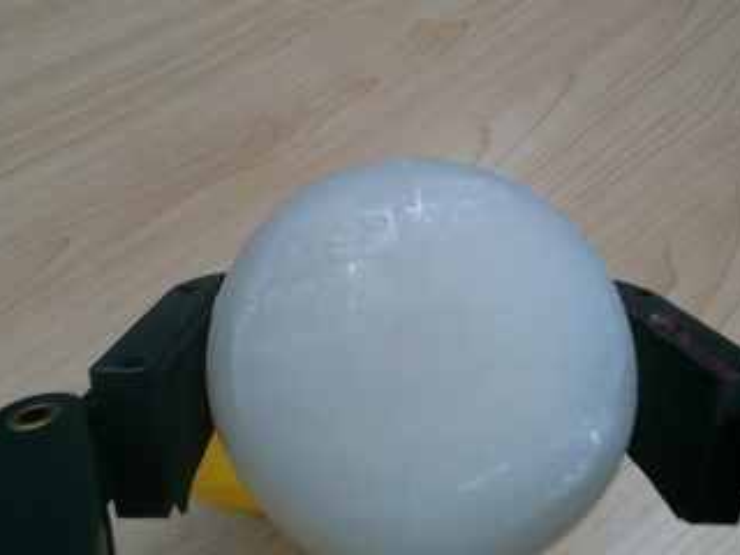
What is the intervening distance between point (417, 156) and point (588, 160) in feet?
0.265

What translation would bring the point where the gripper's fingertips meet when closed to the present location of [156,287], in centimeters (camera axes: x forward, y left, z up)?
(8.4, 9.2, 0.3)

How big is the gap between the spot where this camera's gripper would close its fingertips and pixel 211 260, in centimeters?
11.7

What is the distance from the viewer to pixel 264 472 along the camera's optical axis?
6.7 cm

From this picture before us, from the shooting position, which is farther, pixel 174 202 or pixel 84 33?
pixel 84 33

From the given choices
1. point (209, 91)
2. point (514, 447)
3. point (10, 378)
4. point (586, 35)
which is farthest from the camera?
point (586, 35)

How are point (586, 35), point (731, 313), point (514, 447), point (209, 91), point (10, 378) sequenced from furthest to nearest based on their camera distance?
1. point (586, 35)
2. point (209, 91)
3. point (731, 313)
4. point (10, 378)
5. point (514, 447)

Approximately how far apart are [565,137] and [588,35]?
0.078 meters

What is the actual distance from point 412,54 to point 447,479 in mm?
246

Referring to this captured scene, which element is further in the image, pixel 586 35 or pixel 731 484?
pixel 586 35

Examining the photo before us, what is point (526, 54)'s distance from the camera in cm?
26.7

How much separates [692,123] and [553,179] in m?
0.084

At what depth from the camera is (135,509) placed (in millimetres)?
69

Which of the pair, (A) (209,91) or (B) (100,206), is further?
(A) (209,91)

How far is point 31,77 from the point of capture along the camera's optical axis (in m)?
0.243

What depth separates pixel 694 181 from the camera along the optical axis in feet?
0.771

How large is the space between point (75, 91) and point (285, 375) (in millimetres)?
242

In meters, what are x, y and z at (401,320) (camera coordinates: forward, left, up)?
(0.068, -0.004, -0.006)

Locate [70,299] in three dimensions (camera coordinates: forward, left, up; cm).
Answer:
(19.3, 11.8, -0.9)

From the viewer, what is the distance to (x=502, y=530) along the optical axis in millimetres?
62

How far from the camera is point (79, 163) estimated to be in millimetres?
222

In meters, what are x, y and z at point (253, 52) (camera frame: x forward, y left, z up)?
(0.258, 0.061, 0.117)

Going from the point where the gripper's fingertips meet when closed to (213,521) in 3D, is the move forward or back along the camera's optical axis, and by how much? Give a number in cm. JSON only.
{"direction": "forward", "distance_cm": 4.9}

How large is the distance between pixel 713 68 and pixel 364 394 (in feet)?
0.991

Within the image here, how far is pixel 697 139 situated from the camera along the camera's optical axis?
0.247m

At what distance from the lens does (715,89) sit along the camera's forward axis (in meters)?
0.263

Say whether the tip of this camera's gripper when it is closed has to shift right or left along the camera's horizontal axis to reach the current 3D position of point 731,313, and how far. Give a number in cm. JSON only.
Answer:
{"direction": "right", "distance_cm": 14.0}
